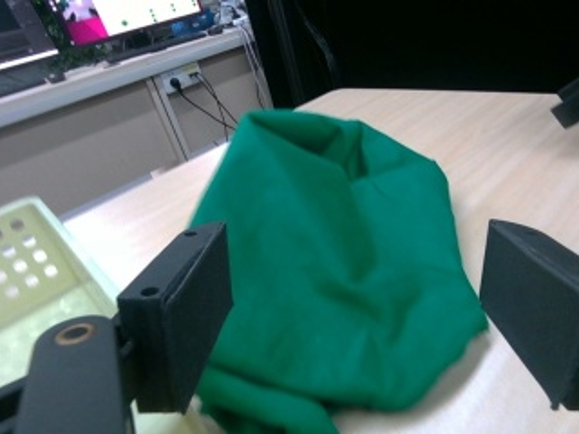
At what distance from the camera does the spot at pixel [350, 324] appear? Measure in centimeters. 20.5
Which of the cloth @ [341, 245] or the spot at pixel [82, 232] is the shorter distance from the camera? cloth @ [341, 245]
What's the depth to the spot at pixel [272, 42]? Measure in centimeters. 150.8
Check whether the distance from the camera to the spot at pixel [111, 228] exceeds 100 centimeters. (Y/N) N
Report the depth value at the spot at pixel [123, 96]. Measure in centimeters. 155.5
